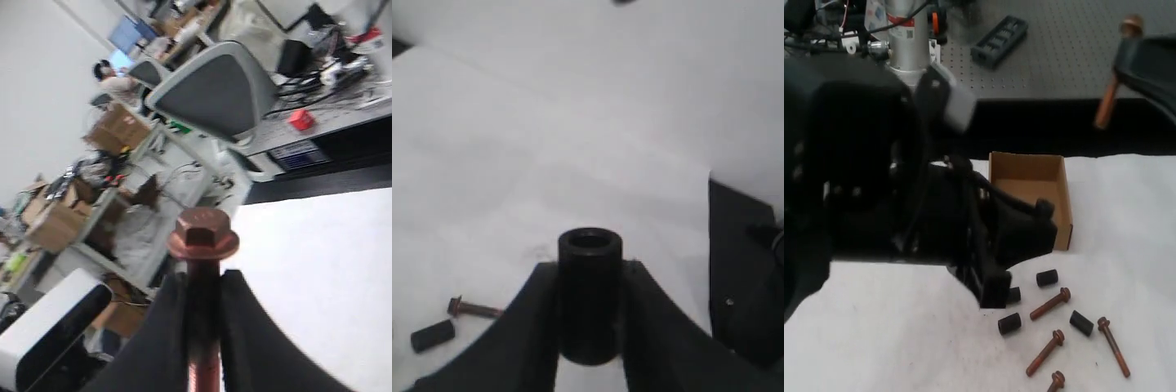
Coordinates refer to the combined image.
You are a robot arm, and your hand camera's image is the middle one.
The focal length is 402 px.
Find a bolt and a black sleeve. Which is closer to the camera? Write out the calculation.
Bolt: at (474, 309), depth ≈ 37.7 cm
Black sleeve: at (590, 306), depth ≈ 10.4 cm
Comparison: 10.4 < 37.7
Answer: black sleeve
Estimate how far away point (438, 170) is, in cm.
50.2
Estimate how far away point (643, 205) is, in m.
0.57
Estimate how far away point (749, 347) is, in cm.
37.7
